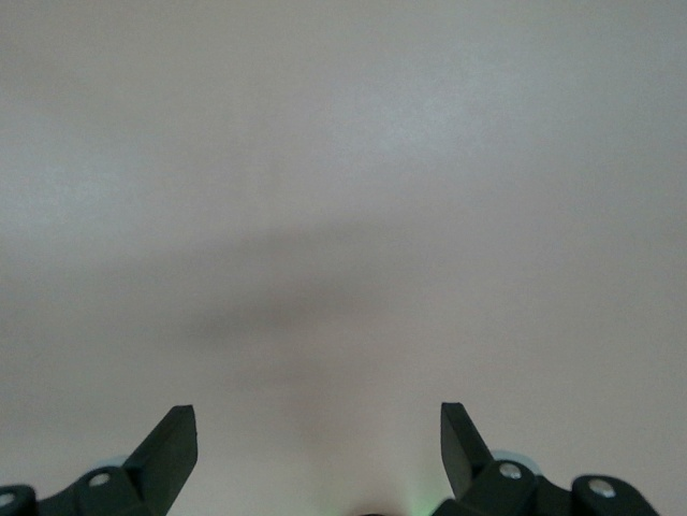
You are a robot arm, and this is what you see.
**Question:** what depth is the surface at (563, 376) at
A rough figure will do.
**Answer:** Estimated at 62 centimeters.

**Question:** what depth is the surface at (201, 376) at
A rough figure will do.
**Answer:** Estimated at 66 centimeters.

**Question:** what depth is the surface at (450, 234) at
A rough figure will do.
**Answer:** Estimated at 59 centimeters.

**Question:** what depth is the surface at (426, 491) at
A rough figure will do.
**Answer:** Estimated at 68 centimeters.

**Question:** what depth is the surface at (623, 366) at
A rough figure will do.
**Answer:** Estimated at 62 centimeters.

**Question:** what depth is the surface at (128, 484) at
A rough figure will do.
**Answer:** Estimated at 10 centimeters.

